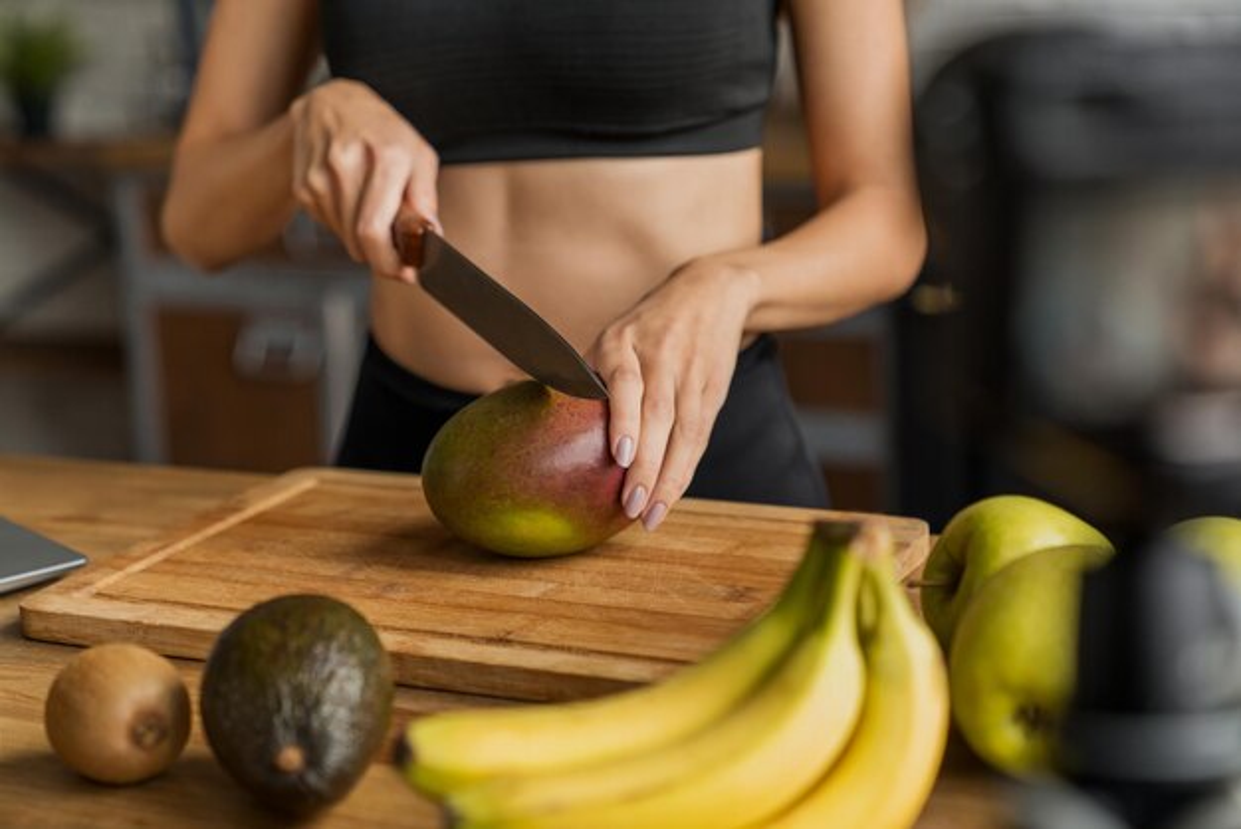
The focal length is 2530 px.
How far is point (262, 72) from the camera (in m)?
1.731
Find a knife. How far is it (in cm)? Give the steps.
Pixel: (494, 312)
Endpoints: (393, 227), (601, 399)
Apparent span = √((601 - 393)² + (399 - 227)²) = 270 px
Actual span ≈ 13.9 cm
Depth = focal length · actual span / apparent span = 2530 · 13.9 / 270 = 130.2 cm
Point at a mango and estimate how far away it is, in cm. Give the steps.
Pixel: (526, 473)
Endpoints: (423, 461), (621, 484)
Apparent span = √((621 - 423)² + (484 - 461)²) = 199 px
Actual span ≈ 10.1 cm
Depth = focal length · actual span / apparent span = 2530 · 10.1 / 199 = 128.4 cm
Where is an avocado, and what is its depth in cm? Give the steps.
Pixel: (298, 701)
Endpoints: (286, 810), (308, 595)
Apparent span = √((308 - 286)² + (810 - 595)²) = 216 px
Actual span ≈ 8.3 cm
Depth = focal length · actual span / apparent span = 2530 · 8.3 / 216 = 97.2 cm
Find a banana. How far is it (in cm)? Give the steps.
Pixel: (607, 718)
Endpoints: (409, 782), (801, 627)
Apparent span = √((801 - 409)² + (782 - 627)²) = 422 px
Actual span ≈ 15.8 cm
Depth = focal length · actual span / apparent span = 2530 · 15.8 / 422 = 94.7 cm
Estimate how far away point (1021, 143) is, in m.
0.628
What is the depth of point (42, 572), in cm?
134.4
